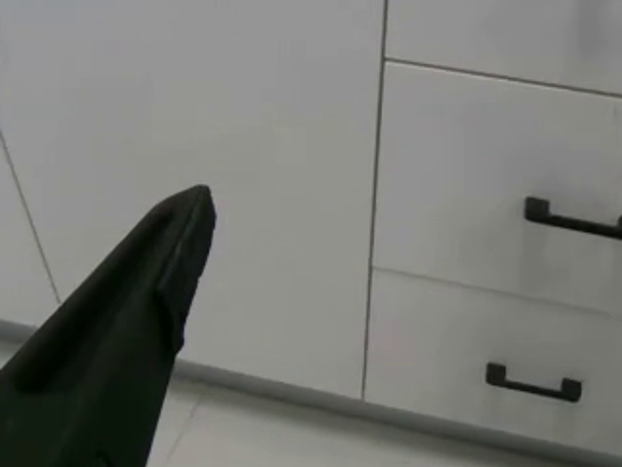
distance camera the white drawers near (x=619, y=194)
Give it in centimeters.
50.9 centimeters

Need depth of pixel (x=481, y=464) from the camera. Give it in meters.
0.805 meters

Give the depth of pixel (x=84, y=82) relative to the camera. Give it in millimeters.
628 millimeters

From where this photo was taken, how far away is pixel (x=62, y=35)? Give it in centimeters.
60.6 centimeters

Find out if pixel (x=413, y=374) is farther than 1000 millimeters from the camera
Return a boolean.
False

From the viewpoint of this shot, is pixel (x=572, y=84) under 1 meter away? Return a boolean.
True

